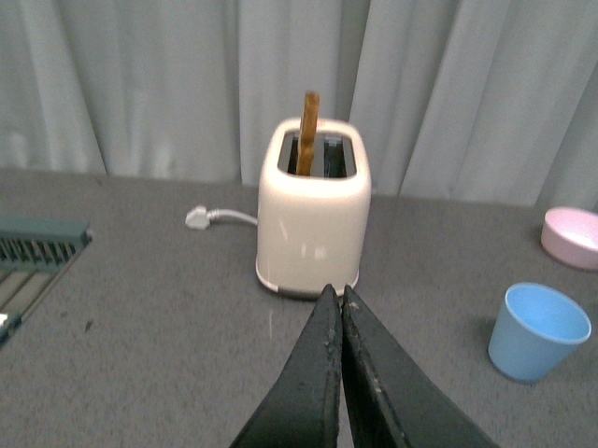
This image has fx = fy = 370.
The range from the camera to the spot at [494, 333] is 40.4 cm.
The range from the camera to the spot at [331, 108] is 62.2 cm.
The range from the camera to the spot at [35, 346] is 39.7 cm.
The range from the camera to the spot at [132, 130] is 68.4 cm.
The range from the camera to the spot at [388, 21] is 53.4 cm.
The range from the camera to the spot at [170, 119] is 66.3 cm.
